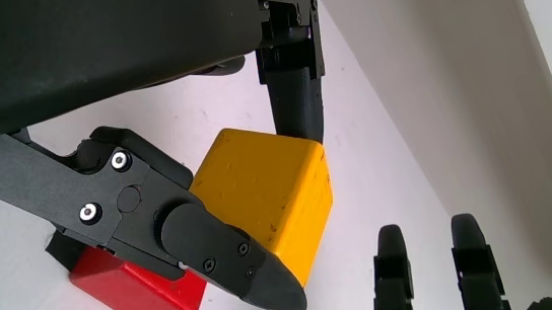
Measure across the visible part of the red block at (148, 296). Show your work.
Real size ≈ 6.4 cm
Endpoints: (69, 277), (199, 309)
Size in the image = sqrt((199 - 69)^2 + (309 - 277)^2) = 134 px
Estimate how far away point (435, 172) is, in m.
0.67
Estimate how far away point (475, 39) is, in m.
0.51
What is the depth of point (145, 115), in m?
0.26
